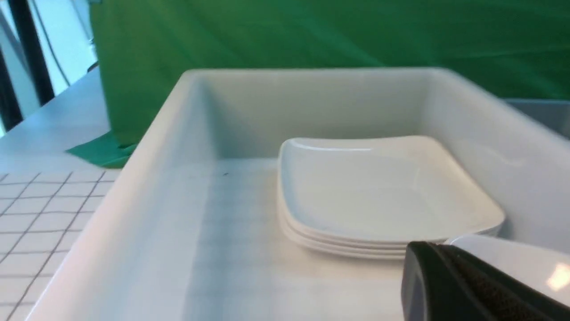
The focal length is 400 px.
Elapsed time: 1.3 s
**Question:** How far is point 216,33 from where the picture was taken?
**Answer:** About 565 millimetres from the camera.

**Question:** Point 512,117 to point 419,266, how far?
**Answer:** 397 millimetres or so.

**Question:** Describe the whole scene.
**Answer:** A large white open bin fills most of the view, with a stack of white, rounded-corner dishes inside and another white item at the lower right. Green material hangs behind the bin, and a white surface with a dark grid is at the left. A dark gripper part reaches in from the bottom edge.

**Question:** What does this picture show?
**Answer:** A white bin holds a stack of white dishes, with part of a dark gripper at the lower right.

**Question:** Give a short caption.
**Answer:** Stacked white dishes in a white bin

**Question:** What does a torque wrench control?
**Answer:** How tightly a fastener is turned

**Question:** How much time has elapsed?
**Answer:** 1.3 seconds have elapsed.

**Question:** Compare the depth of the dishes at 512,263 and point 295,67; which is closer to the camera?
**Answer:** The dishes at 512,263 is in front.

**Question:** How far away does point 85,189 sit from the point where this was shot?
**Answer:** The camera is 525 millimetres from point 85,189.

